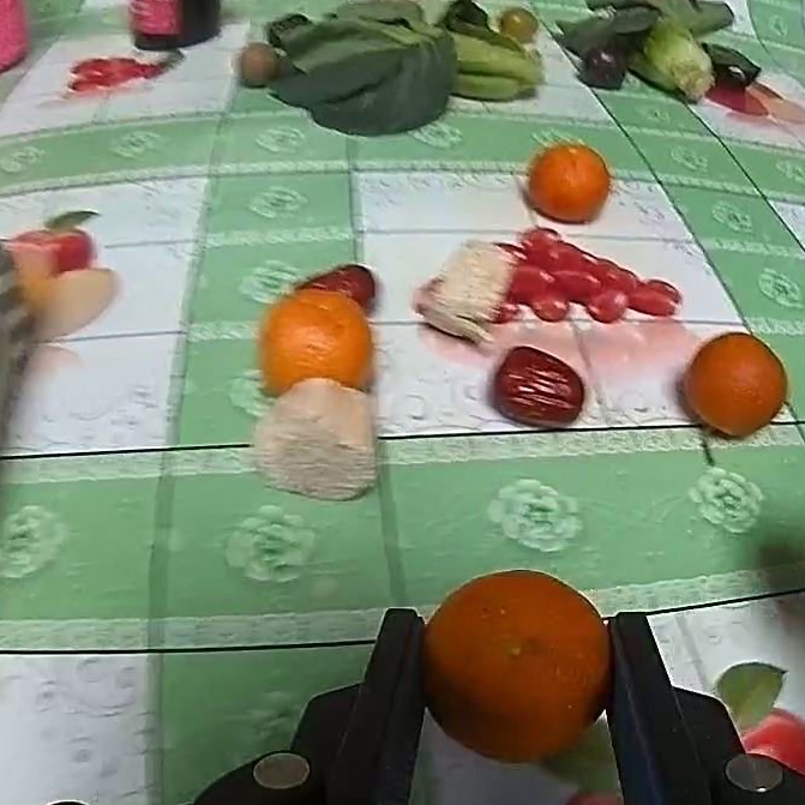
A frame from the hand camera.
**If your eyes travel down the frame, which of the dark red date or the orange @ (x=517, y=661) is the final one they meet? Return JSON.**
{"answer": "the orange"}

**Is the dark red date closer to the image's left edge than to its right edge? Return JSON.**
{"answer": "no"}

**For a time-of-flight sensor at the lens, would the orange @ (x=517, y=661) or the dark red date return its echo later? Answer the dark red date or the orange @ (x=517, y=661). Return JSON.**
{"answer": "the dark red date"}

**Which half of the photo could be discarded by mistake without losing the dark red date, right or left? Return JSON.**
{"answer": "left"}

